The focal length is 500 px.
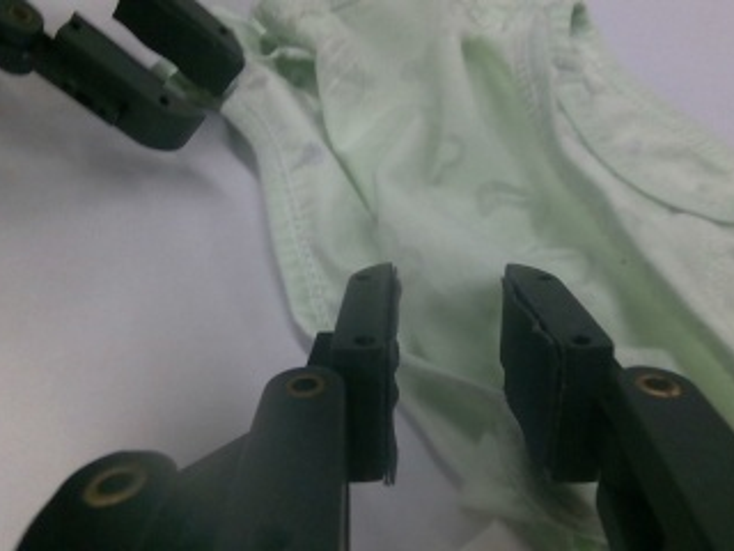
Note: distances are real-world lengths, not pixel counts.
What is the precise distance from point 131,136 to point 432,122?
0.089 metres

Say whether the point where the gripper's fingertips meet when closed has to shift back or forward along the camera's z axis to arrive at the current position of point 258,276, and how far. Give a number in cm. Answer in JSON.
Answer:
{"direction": "forward", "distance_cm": 2.3}

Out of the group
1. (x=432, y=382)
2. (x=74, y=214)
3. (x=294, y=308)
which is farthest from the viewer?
(x=74, y=214)

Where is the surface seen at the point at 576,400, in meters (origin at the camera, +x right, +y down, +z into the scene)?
(0.030, 0.018, 0.070)

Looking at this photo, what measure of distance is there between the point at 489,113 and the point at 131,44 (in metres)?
0.145

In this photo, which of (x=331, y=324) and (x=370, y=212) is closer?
(x=331, y=324)

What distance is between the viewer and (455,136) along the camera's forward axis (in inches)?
5.81

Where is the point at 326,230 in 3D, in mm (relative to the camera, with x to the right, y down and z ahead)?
(-10, -11, 125)

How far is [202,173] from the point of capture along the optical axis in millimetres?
156

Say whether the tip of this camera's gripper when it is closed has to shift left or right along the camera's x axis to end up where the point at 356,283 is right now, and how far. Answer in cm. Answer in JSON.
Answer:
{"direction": "left", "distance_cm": 1.9}

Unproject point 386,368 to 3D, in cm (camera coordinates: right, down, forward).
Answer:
(0.3, 1.4, 7.3)

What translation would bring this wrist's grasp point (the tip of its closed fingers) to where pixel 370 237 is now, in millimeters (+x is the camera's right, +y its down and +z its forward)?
(-16, -16, 16)

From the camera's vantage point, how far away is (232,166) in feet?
0.511

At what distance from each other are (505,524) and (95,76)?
148 mm

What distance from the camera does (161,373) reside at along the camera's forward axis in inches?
4.98

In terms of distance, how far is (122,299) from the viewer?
0.138m

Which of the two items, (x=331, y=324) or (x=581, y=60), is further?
(x=581, y=60)

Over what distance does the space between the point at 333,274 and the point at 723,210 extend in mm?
102

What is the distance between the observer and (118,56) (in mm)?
144

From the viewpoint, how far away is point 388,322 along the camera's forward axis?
0.258ft

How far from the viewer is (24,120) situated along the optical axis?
0.598 ft

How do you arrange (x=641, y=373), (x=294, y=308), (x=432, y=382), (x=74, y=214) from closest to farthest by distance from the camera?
(x=641, y=373)
(x=432, y=382)
(x=294, y=308)
(x=74, y=214)

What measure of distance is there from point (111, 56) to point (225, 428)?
106mm

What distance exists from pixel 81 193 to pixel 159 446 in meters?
0.086

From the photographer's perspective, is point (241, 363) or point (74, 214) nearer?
point (241, 363)

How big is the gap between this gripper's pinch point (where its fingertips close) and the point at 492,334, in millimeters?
14

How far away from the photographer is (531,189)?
133mm
